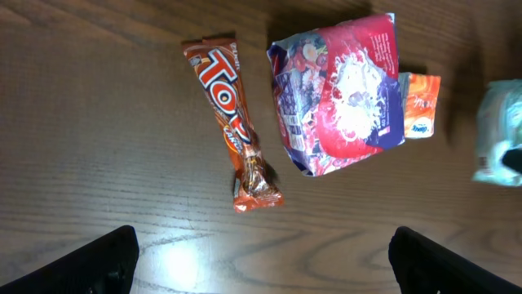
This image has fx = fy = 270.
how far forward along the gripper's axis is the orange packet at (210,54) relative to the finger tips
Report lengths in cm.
17.6 cm.
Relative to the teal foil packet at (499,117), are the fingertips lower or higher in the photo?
The fingertips are lower in the photo.
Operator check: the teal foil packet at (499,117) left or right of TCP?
Right, judging by the image.
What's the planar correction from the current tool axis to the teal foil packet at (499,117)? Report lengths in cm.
Move 25.5 cm right and 2.3 cm down.
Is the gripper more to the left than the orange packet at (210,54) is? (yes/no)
No
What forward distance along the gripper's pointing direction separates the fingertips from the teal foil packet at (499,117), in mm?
199 mm more.
